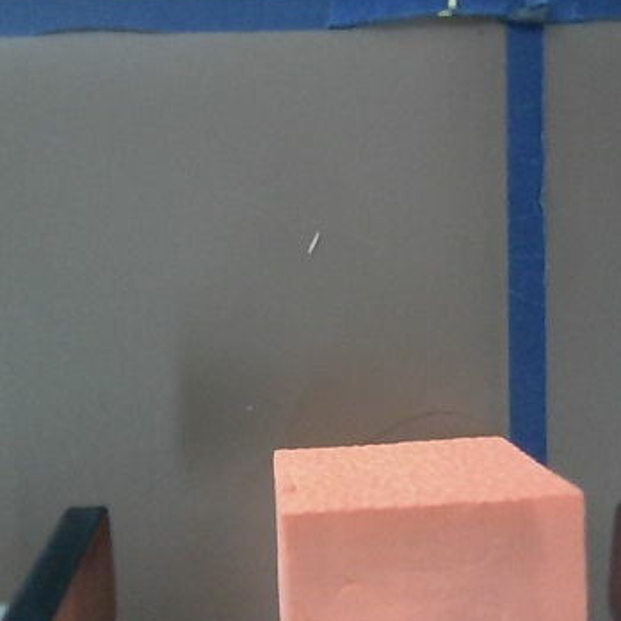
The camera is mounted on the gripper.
- How much should the hand move in the plane at right angles to the fingers to point right at the orange block?
- 1.4 cm right and 0.3 cm down.
